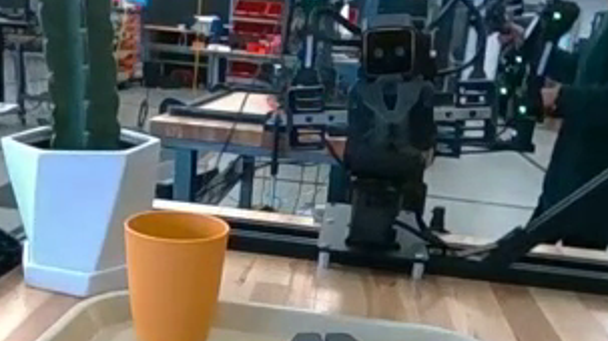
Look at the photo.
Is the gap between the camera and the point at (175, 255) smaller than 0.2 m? Nope
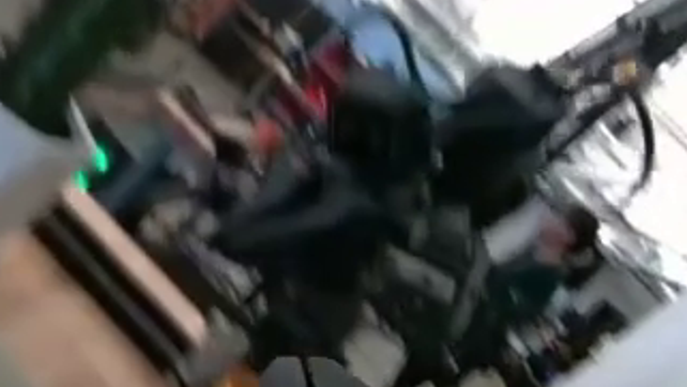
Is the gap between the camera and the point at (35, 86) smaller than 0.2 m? Nope
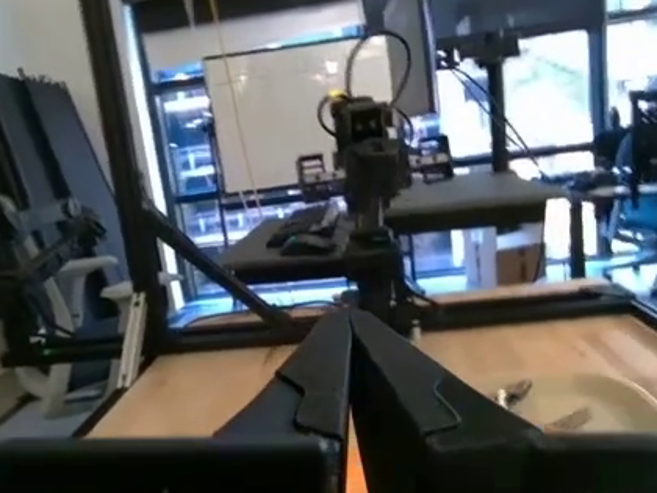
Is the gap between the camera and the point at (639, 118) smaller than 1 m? Nope
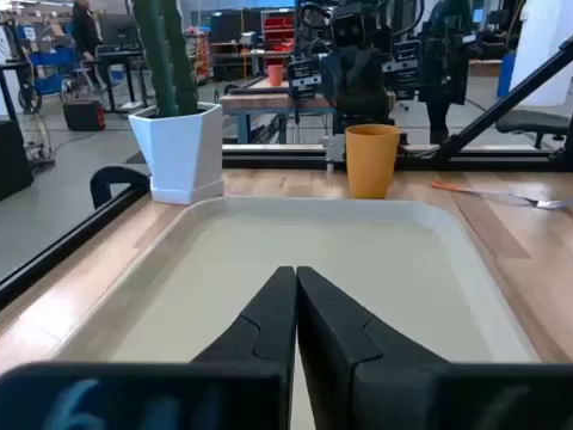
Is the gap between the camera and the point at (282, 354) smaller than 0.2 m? Yep
